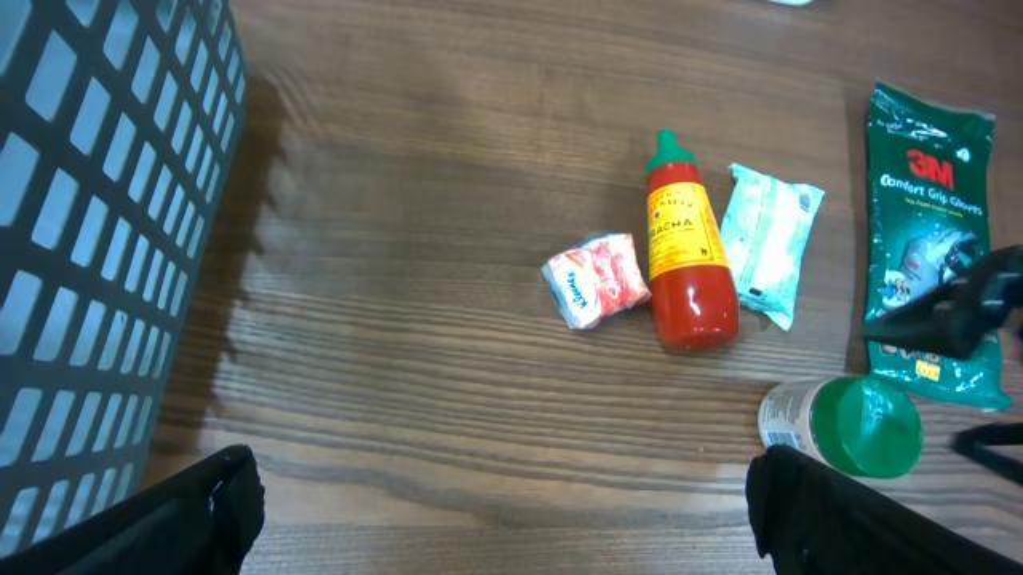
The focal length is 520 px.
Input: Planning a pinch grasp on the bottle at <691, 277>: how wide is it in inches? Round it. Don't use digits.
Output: two inches
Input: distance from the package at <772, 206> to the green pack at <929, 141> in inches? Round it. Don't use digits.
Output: nine inches
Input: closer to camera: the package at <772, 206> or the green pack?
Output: the package
